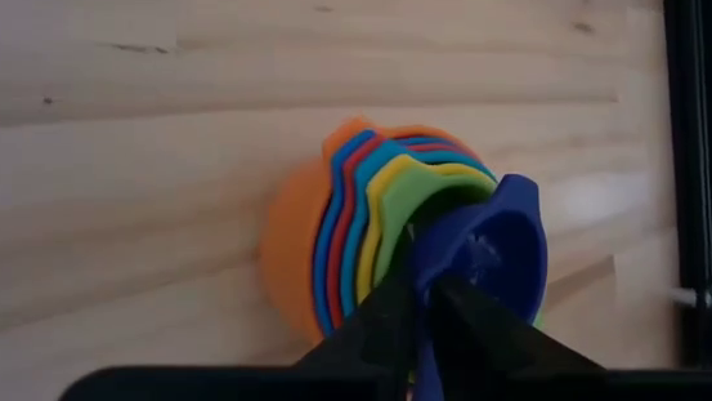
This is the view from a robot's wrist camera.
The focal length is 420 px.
Gripper fingertips — closer to the black rail at (x=698, y=120) or the dark blue cup at (x=501, y=243)?
A. the black rail B. the dark blue cup
B

